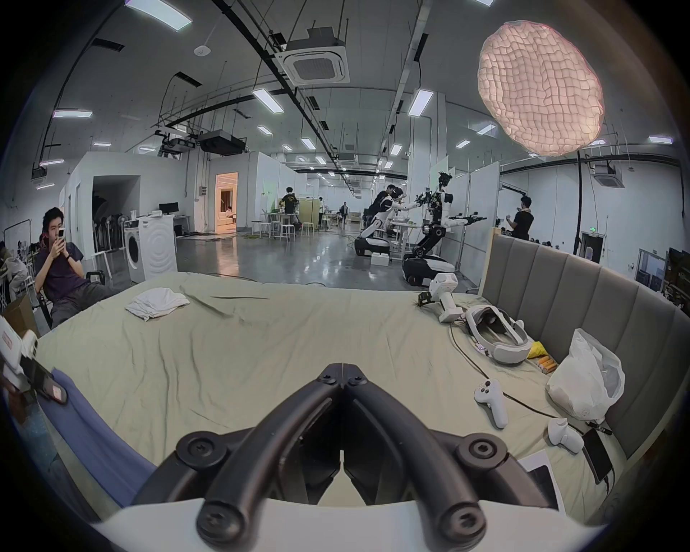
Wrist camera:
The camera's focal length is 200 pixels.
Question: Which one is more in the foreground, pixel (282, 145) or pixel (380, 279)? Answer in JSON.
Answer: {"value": "pixel (380, 279)"}

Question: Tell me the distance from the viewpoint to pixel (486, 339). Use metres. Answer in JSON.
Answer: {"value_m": 0.6}

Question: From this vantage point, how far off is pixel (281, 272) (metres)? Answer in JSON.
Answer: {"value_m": 2.8}

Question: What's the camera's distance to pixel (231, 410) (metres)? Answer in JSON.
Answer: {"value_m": 0.3}

